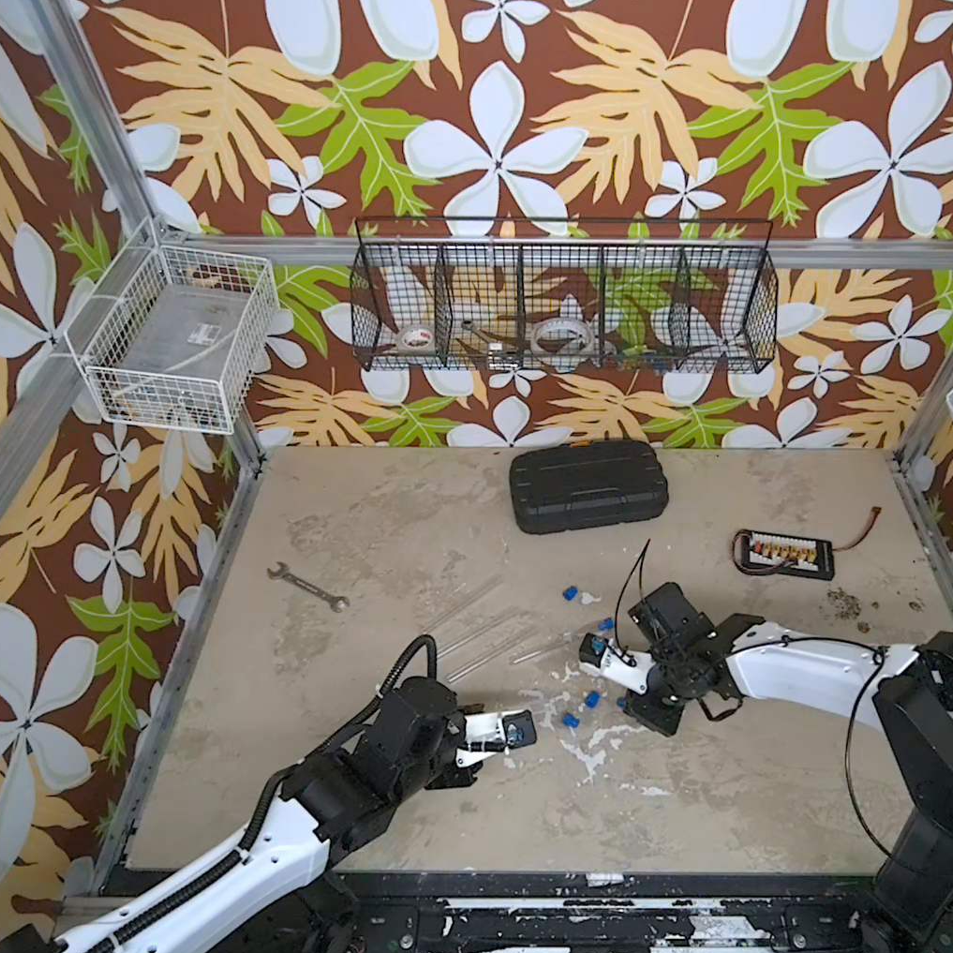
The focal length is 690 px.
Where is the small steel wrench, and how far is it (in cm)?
(281, 571), 107.6 cm
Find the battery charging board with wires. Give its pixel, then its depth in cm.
(756, 550), 107.9 cm
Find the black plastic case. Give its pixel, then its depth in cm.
(576, 484), 110.2 cm
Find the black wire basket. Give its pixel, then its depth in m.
(478, 295), 1.018 m
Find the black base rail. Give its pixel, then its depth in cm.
(582, 928), 76.8 cm
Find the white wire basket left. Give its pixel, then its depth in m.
(173, 333), 0.870 m
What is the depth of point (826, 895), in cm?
80.1
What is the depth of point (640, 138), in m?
0.85
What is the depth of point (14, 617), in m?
0.70
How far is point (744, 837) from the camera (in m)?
0.83
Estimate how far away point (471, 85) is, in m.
0.80
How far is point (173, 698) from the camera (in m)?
0.99
